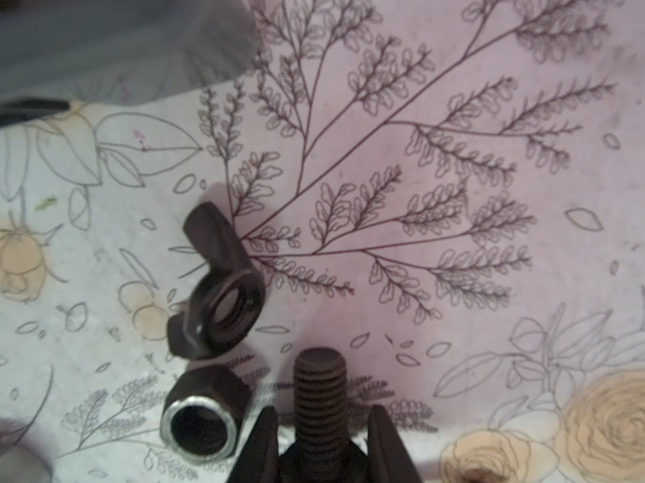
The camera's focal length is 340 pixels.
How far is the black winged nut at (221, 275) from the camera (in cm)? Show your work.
Real span: about 3.0 cm
Endpoints: (209, 358), (230, 223)
Span in the image = sqrt((230 - 209)^2 + (358 - 223)^2) = 137 px
Depth = focal length * real span / span in the image = 340 * 3.0 / 137 = 7.4 cm
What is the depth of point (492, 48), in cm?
7.6
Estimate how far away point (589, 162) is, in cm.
8.1
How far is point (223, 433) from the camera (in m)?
0.091
